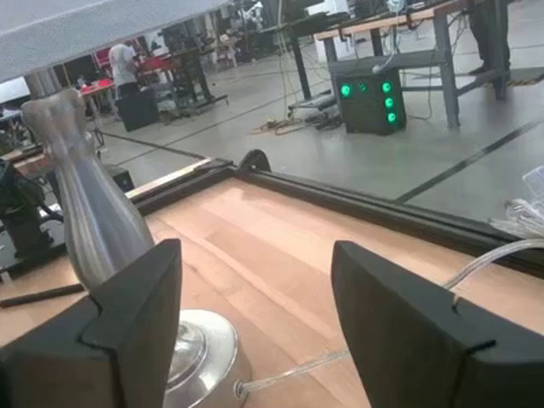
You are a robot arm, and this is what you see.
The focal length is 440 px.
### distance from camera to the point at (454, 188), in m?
The depth is 2.37 meters.

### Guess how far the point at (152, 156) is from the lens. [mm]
About 3984 millimeters.

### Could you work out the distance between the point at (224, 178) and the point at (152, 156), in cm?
They're about 335 centimeters apart.

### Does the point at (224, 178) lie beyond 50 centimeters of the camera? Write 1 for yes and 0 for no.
1

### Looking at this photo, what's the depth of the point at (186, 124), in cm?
535 centimeters or so.

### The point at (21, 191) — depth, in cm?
Its depth is about 64 centimeters.

